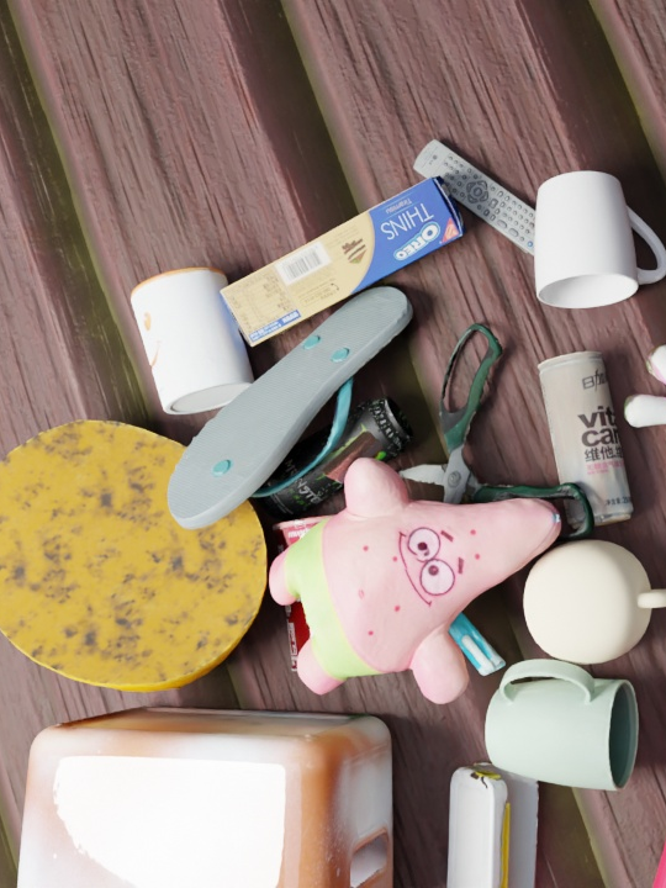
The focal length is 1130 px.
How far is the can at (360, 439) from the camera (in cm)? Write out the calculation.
Edges: (262, 505), (401, 412)
Physical size parallel to the image plane ≈ 14.0 cm
Size in pixels = √((401 - 262)² + (505 - 412)²) = 167 px
Depth = focal length · physical size / size in pixels = 1130 · 14.0 / 167 = 94.7 cm
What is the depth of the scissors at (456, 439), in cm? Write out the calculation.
Edges: (416, 466), (587, 536)
Physical size parallel to the image plane ≈ 15.0 cm
Size in pixels = √((587 - 416)² + (536 - 466)²) = 185 px
Depth = focal length · physical size / size in pixels = 1130 · 15.0 / 185 = 91.6 cm
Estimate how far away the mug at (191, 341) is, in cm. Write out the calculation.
Edges: (171, 270), (211, 411)
Physical size parallel to the image plane ≈ 12.5 cm
Size in pixels = √((211 - 171)² + (411 - 270)²) = 147 px
Depth = focal length · physical size / size in pixels = 1130 · 12.5 / 147 = 96.1 cm
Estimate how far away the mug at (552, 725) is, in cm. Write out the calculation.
Edges: (484, 724), (639, 724)
Physical size parallel to the image plane ≈ 11.9 cm
Size in pixels = 639 - 484 = 155 px
Depth = focal length · physical size / size in pixels = 1130 · 11.9 / 155 = 86.8 cm
